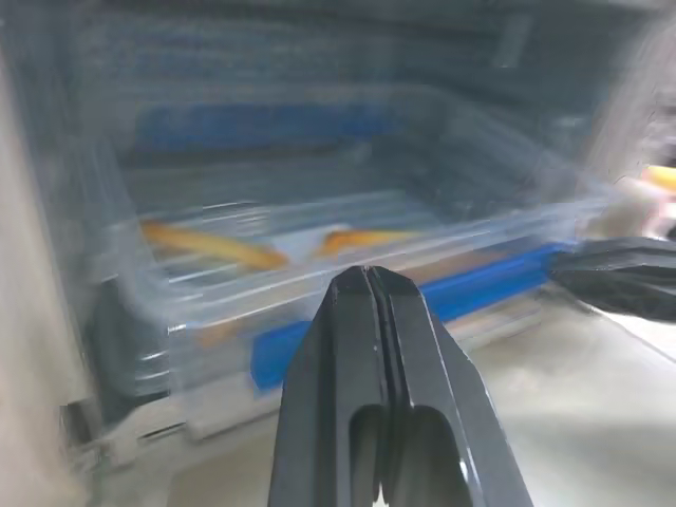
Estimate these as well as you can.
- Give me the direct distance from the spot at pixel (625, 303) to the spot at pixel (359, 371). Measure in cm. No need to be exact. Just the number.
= 18
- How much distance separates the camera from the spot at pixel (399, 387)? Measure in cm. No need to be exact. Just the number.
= 6
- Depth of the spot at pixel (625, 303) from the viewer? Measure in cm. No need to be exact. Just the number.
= 19
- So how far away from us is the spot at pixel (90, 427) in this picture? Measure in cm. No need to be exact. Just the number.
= 14
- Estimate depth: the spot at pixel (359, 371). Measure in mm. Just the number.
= 64
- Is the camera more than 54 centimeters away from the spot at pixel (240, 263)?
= No.
